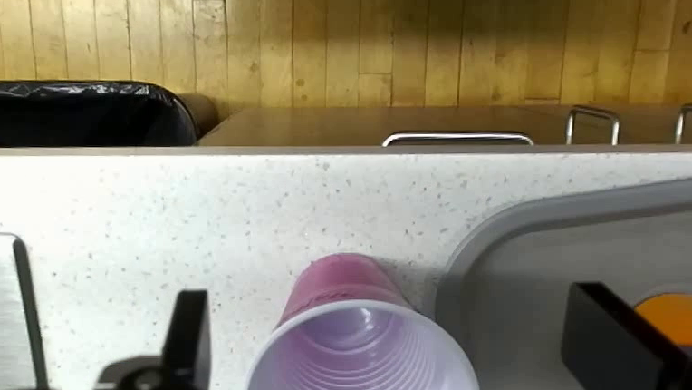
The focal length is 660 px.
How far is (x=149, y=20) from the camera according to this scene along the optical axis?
1164 mm

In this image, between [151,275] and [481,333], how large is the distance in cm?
18.6

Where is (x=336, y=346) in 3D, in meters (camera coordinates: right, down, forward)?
(-0.006, 0.086, 0.371)

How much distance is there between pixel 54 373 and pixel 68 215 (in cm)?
9.6

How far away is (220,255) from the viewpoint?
0.359 m

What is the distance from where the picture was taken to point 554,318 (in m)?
0.379

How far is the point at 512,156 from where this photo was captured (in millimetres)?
368

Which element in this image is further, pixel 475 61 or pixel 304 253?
pixel 475 61

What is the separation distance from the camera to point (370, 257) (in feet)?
1.202

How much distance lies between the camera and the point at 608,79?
4.038 feet

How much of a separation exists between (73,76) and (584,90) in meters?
0.904

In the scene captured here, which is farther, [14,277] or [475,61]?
[475,61]

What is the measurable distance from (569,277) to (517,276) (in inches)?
1.12

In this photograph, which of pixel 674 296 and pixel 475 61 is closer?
pixel 674 296

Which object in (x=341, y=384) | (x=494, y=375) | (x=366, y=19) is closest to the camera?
(x=341, y=384)

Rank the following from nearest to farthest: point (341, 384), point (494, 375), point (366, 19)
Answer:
point (341, 384), point (494, 375), point (366, 19)

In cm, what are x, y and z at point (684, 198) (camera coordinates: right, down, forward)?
(17.3, 0.3, 36.9)

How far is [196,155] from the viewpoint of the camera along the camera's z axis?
1.156ft

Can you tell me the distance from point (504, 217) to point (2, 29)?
110.3 centimetres

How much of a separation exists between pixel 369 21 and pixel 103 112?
1.986ft

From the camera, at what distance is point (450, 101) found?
1.222 meters

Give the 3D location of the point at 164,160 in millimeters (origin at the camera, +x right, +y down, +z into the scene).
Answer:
(-97, -19, 350)

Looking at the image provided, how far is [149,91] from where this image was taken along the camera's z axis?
2.266 ft
